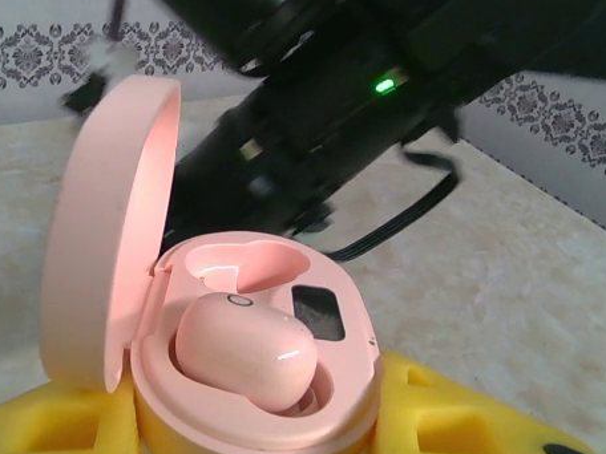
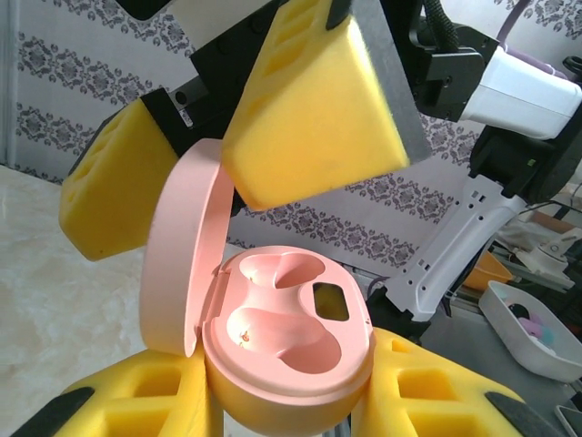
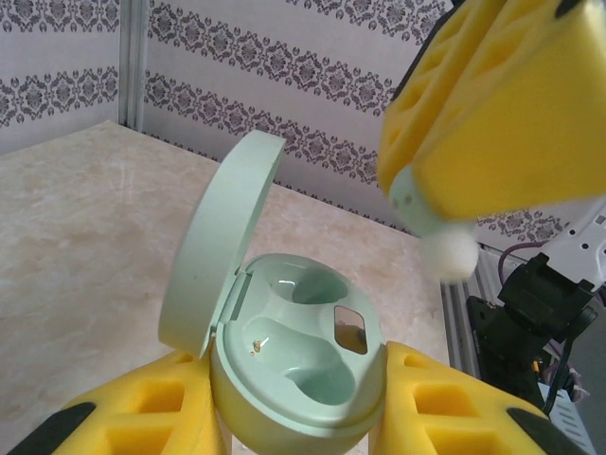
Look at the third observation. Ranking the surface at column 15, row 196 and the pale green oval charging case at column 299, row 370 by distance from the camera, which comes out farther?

The surface at column 15, row 196

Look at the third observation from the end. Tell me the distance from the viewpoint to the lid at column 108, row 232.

5.7 centimetres

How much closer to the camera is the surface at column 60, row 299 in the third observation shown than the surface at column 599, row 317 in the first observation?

18.4 centimetres

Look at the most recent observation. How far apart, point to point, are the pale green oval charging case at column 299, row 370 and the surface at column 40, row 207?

53.6 centimetres

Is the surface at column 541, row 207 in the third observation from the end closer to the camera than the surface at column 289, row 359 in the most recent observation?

No

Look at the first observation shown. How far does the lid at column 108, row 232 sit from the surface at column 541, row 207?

74.6 centimetres

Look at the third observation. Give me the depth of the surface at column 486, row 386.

6.9 centimetres

